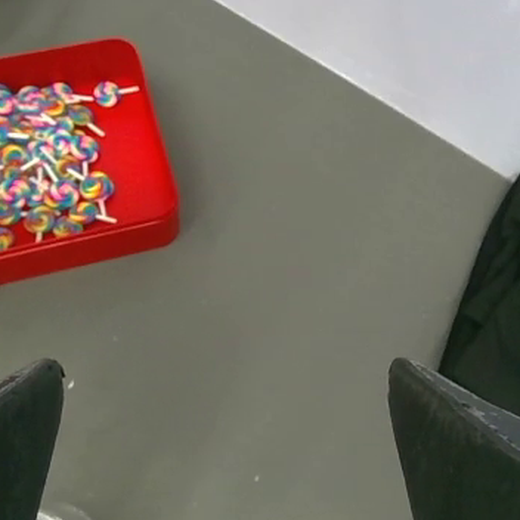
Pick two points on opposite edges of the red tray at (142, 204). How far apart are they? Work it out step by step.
Actual span ≈ 19.6 cm
Edge pixels: (27, 54), (73, 266)
Apparent span = √((73 - 27)² + (266 - 54)²) = 217 px
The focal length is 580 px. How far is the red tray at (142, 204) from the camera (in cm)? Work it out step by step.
Depth = focal length × actual span / apparent span = 580 × 19.6 / 217 = 52.4 cm
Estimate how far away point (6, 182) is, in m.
0.493
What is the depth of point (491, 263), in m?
0.518
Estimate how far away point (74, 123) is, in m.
0.533
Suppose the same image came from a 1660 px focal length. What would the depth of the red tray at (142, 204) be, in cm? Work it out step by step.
Depth = focal length × actual span / apparent span = 1660 × 19.6 / 217 = 149.9 cm
